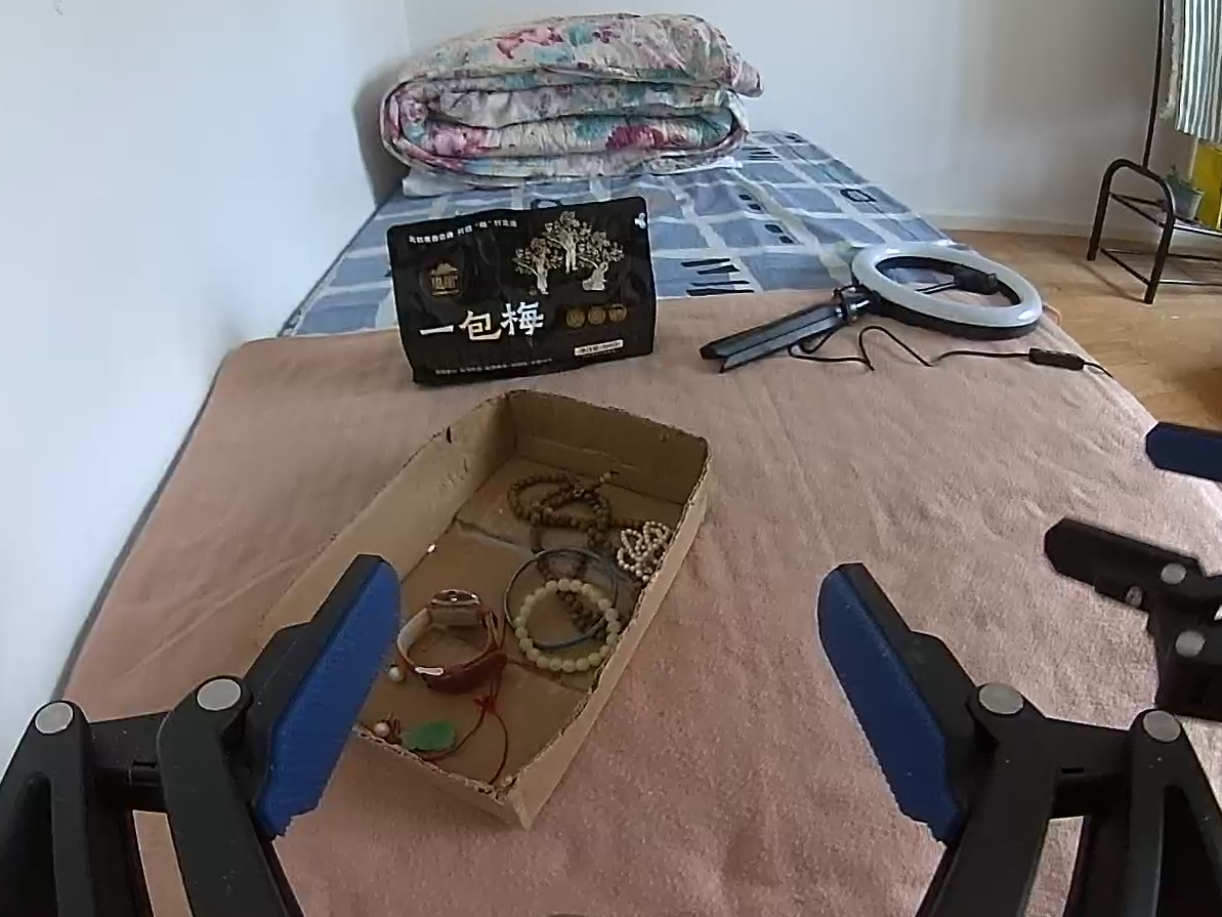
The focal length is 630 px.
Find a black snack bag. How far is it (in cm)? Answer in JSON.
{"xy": [524, 292], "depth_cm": 55.9}
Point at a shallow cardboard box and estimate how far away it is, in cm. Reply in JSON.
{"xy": [591, 441], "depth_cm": 44.9}
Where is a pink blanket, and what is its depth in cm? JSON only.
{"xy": [806, 779], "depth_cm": 26.6}
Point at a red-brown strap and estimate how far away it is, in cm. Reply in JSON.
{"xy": [453, 640], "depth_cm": 34.4}
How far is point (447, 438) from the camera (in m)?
0.423
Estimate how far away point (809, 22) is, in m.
1.438
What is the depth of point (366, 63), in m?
1.100
